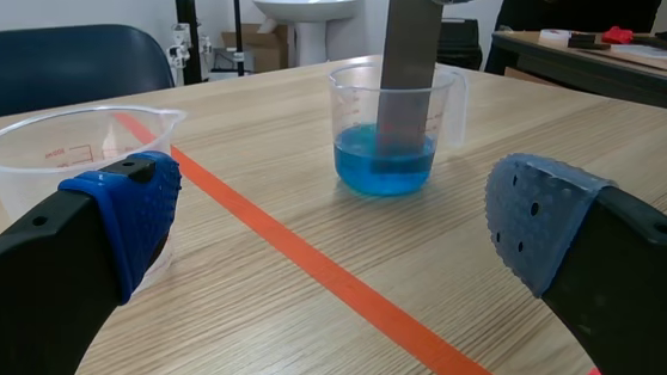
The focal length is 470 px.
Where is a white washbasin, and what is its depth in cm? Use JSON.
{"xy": [282, 4], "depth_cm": 247.6}
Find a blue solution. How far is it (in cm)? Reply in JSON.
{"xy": [373, 174], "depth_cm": 35.0}
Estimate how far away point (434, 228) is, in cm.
32.0
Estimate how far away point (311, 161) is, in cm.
42.6
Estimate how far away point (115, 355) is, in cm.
21.6
